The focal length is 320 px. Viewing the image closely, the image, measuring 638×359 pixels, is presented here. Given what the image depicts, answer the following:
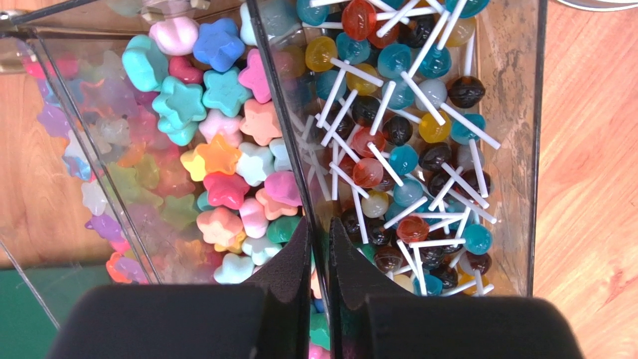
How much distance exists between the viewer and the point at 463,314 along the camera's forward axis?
3.2 cm

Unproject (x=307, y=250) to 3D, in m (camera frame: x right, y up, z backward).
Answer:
(-0.005, -0.021, -0.103)

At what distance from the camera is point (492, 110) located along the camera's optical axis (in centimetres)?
14.6

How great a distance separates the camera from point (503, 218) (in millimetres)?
161

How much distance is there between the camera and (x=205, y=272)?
0.19 meters

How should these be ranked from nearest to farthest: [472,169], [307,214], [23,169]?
[307,214] < [472,169] < [23,169]

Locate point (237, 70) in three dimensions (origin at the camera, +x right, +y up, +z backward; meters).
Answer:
(-0.040, 0.052, -0.151)

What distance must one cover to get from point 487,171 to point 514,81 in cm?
4.3

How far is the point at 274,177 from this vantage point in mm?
160

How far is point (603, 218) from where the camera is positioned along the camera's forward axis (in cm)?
16.1

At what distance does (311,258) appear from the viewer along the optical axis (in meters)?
0.10

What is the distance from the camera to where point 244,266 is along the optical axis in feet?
0.60

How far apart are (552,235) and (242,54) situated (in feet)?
0.60

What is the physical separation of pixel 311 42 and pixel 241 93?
0.04 metres

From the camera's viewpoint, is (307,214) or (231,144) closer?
(307,214)

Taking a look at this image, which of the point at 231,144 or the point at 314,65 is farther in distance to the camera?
the point at 231,144

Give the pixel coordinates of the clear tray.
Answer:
[534,112]

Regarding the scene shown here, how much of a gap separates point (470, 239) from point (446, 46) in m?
0.09
